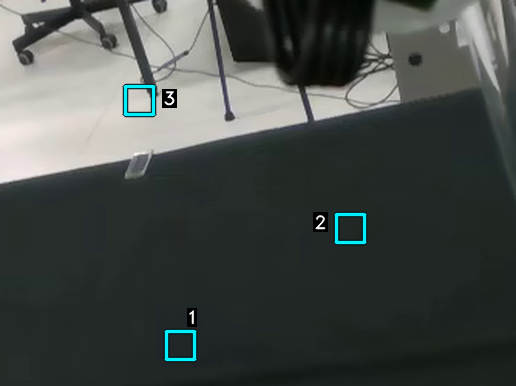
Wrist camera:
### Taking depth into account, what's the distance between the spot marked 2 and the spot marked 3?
approx. 262.6 cm

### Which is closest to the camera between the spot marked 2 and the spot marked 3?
the spot marked 2

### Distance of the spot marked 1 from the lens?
approx. 58.3 cm

